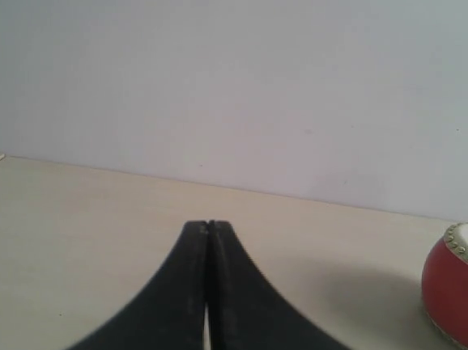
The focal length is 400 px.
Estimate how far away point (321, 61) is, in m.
0.632
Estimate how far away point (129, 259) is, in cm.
48.4
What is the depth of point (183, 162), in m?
0.709
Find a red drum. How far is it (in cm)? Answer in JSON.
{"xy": [445, 271], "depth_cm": 41.6}
